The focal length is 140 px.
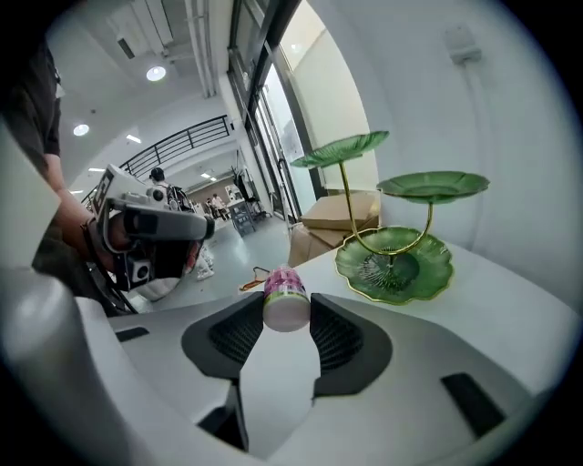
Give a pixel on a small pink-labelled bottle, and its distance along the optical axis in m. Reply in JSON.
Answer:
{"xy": [284, 289], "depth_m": 0.106}

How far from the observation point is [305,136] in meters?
1.220

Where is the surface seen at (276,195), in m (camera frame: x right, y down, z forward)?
(-0.265, -0.782, 3.115)

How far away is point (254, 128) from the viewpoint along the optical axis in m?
2.428

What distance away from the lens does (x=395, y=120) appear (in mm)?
292

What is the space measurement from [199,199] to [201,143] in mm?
1913

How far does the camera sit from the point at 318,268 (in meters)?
0.362

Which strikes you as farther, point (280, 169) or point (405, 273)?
point (280, 169)

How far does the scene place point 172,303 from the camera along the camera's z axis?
1492mm

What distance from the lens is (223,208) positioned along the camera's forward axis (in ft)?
14.024

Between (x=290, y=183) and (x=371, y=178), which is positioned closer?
(x=371, y=178)

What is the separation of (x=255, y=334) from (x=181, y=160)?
17.642ft

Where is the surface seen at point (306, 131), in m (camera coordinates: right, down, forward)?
(0.185, -0.971, 1.193)

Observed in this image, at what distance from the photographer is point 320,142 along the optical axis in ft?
3.751

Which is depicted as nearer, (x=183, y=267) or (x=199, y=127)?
(x=183, y=267)

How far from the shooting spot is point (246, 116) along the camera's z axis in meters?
2.588

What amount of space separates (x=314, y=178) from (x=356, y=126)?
718 mm

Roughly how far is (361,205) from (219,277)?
206.1 cm
